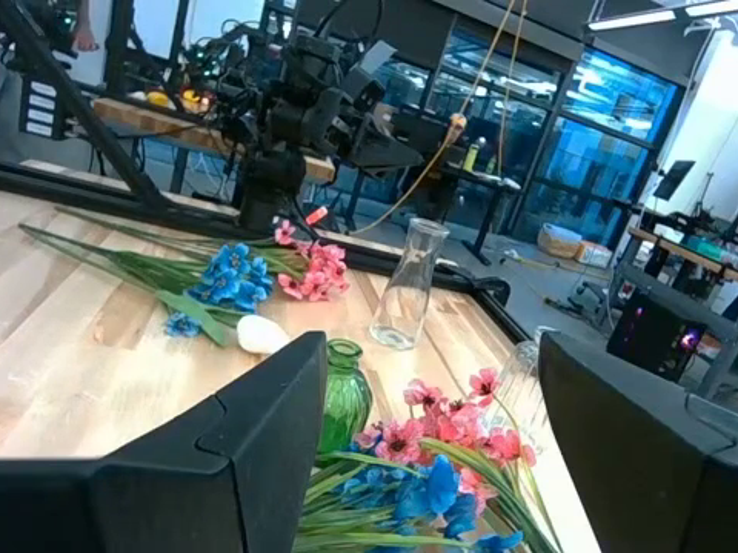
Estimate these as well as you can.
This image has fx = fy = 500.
Question: Which sits further from the lens, the spot at pixel <495, 92> or the spot at pixel <299, 340>? Format: JSON
Answer: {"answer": "spot at pixel <495, 92>"}

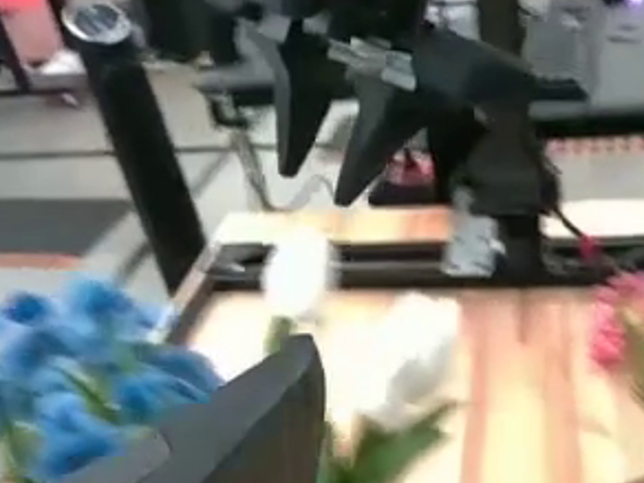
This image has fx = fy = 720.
Question: Which sits further from the lens, the spot at pixel <596, 340> or the spot at pixel <640, 16>? Format: JSON
Answer: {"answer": "spot at pixel <640, 16>"}

